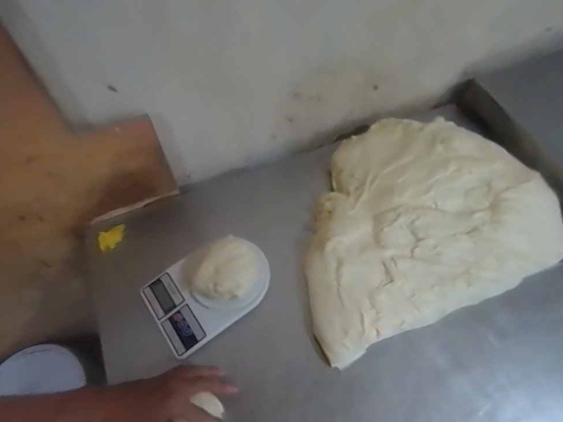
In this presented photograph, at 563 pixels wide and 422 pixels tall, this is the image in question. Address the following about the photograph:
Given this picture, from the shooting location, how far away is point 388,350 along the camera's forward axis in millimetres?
625

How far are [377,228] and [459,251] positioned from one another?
0.14m

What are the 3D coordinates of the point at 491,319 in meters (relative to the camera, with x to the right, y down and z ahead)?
(0.359, 0.186, 0.652)

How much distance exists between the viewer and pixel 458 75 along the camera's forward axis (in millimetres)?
889

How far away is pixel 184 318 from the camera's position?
0.64 metres

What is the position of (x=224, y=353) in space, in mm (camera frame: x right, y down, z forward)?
(-98, 244, 635)

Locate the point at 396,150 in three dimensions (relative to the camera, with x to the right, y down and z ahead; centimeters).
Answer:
(23.1, -12.2, 76.3)

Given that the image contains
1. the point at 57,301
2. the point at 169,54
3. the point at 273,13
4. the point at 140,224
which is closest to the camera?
the point at 169,54

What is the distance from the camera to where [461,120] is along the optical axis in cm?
96.0

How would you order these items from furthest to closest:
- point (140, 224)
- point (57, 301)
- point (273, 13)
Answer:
1. point (57, 301)
2. point (140, 224)
3. point (273, 13)

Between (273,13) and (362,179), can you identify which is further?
(362,179)

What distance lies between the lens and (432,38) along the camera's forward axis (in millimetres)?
784

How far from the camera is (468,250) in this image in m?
0.65

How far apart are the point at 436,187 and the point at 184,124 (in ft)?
1.63

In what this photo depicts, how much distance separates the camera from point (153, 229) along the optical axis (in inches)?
33.39

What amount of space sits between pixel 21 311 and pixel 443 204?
102.7 centimetres

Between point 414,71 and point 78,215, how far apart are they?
0.76 metres

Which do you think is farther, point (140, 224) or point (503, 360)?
point (140, 224)

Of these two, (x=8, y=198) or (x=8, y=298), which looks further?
(x=8, y=298)

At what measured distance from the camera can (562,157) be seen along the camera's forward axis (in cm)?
74.7

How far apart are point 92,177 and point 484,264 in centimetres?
68.5

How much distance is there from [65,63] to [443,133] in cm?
67.9

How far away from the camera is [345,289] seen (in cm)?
61.4
